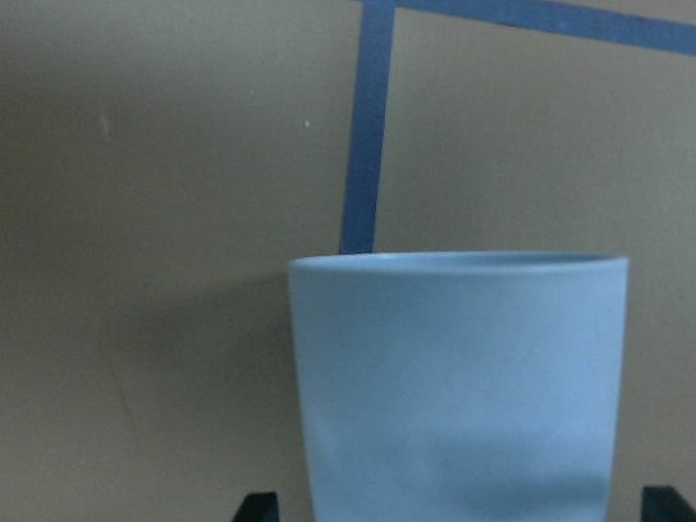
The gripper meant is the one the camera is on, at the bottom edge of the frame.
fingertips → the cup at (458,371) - 4 cm
